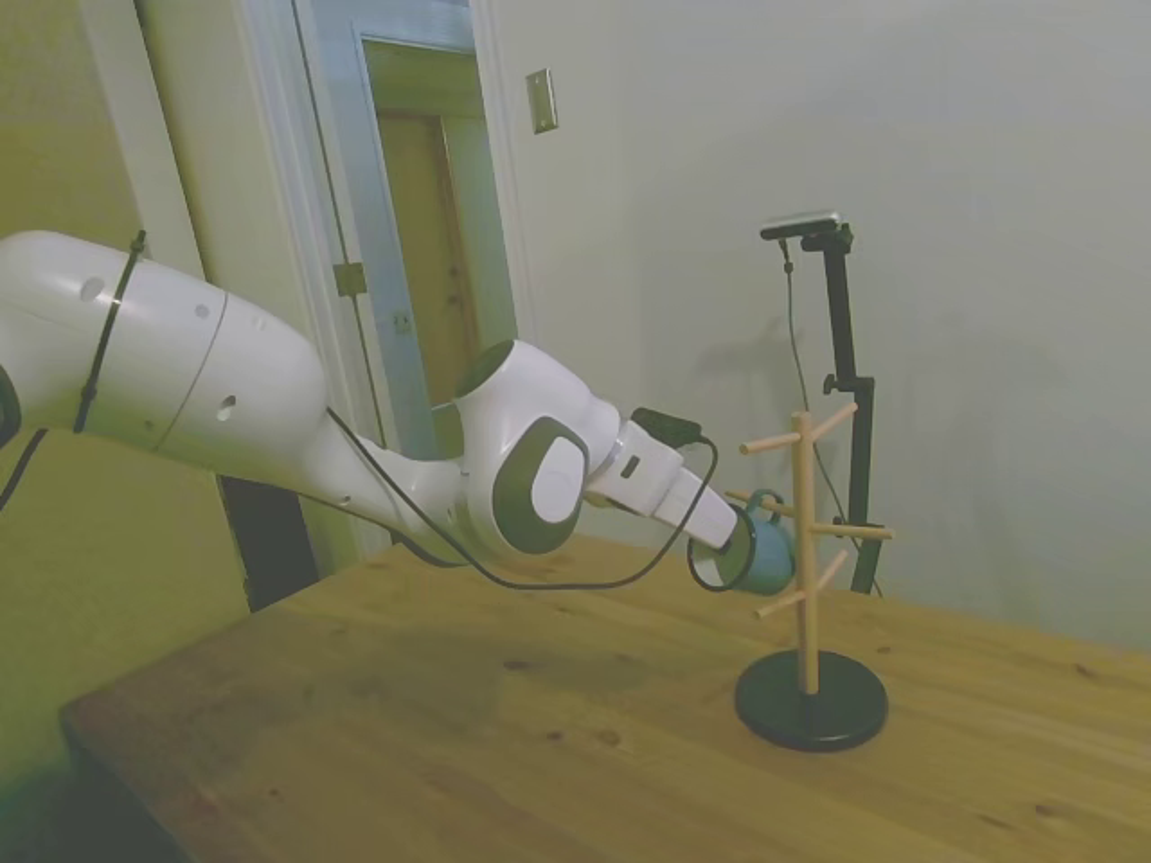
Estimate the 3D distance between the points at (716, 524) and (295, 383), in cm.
36.3
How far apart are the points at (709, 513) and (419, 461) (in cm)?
26.0
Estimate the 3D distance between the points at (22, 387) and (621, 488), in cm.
41.4
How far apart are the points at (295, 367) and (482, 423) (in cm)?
15.9
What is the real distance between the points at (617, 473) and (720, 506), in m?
0.094
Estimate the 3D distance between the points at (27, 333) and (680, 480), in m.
0.456
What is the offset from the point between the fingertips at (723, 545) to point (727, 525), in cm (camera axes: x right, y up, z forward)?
-2.6, 4.0, -14.0
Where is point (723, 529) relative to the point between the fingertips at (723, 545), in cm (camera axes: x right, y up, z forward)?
-3.0, 3.7, -14.1
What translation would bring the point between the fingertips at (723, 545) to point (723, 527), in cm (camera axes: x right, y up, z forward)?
-3.0, 3.9, -14.2
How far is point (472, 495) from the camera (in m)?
0.550
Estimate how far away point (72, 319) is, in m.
0.375
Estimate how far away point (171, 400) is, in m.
0.403
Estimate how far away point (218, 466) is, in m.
0.445
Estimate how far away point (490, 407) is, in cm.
56.2
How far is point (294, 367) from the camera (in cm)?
44.5
